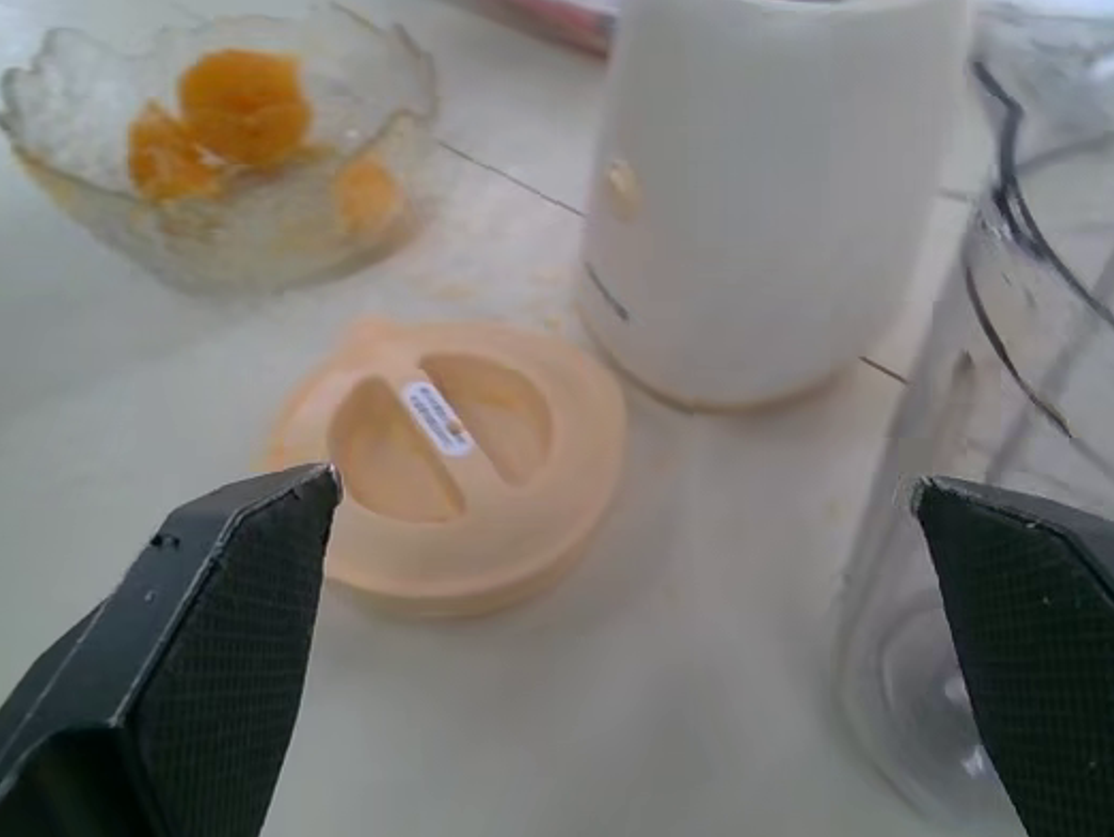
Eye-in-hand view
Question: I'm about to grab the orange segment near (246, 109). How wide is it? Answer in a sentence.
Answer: My estimate is 6.1 centimeters.

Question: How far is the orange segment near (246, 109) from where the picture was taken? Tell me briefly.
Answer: Depth: 41.2 centimeters.

